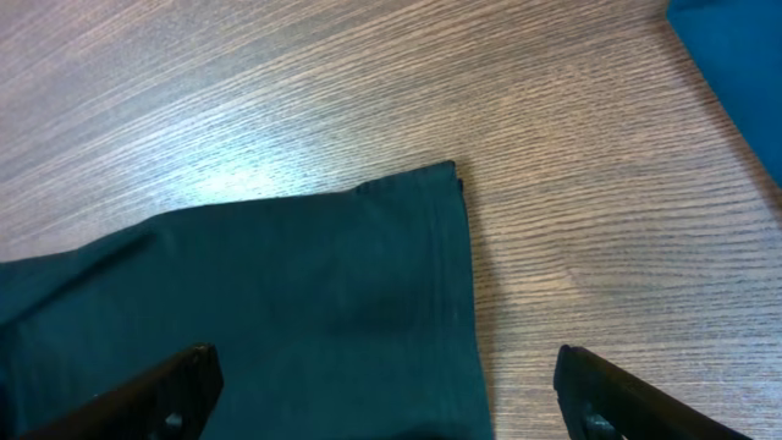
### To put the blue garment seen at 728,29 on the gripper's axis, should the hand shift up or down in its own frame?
Up.

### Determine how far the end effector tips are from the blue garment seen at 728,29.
165 millimeters.

